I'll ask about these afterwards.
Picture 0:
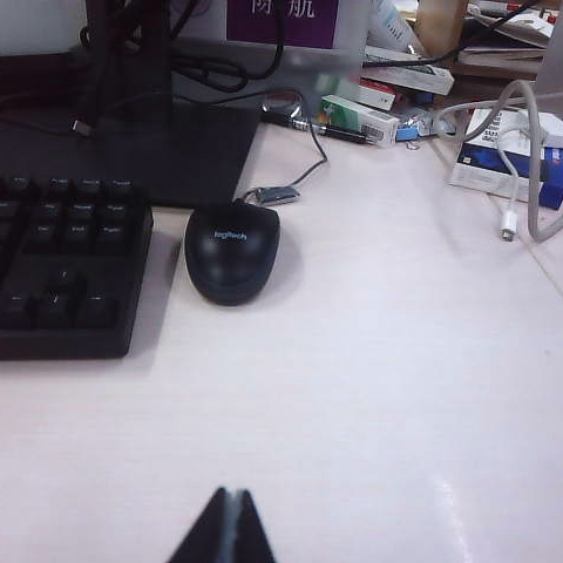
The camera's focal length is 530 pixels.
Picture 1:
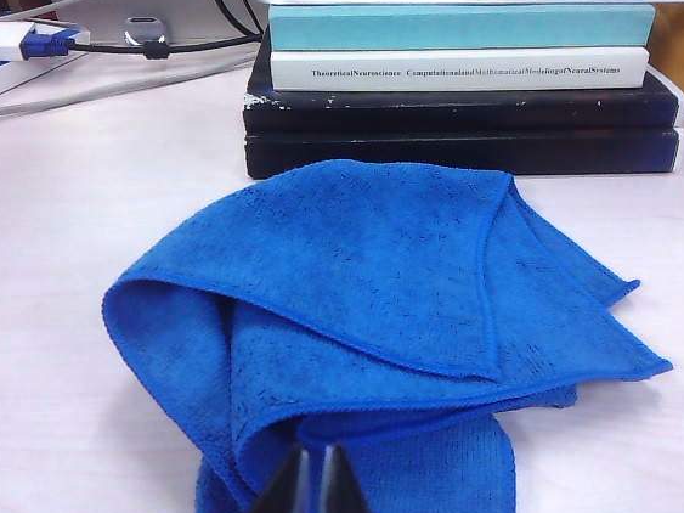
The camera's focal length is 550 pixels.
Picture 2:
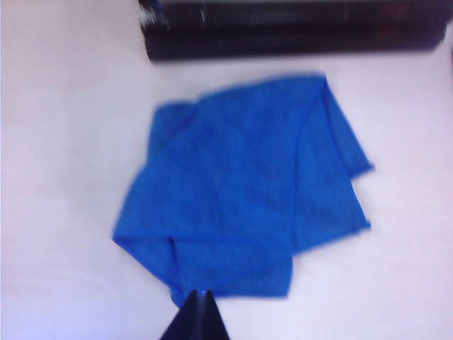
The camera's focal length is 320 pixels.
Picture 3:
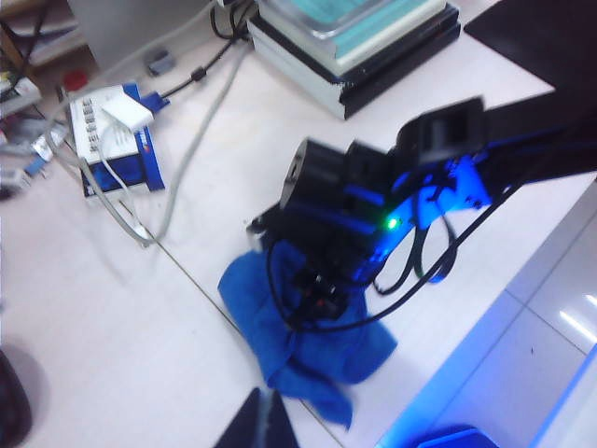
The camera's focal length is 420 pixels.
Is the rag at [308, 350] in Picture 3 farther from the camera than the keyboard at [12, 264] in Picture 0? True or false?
True

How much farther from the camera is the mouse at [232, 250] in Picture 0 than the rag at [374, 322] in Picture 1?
3.9 inches

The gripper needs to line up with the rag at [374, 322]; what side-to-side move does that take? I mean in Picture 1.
Right by 0.4 inches

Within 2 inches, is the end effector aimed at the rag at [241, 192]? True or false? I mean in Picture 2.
False

